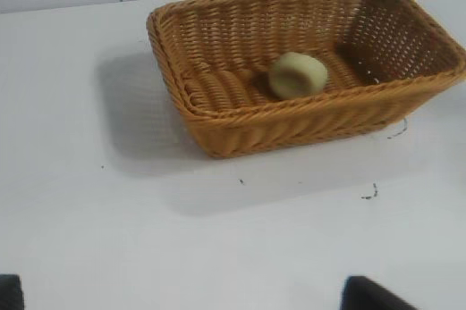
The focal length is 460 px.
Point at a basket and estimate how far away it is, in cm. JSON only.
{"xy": [287, 125], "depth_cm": 40.3}
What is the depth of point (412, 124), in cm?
48.2
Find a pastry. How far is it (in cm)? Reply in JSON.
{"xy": [296, 73], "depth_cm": 45.8}
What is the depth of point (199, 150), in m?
0.45
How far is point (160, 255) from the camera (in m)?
0.39
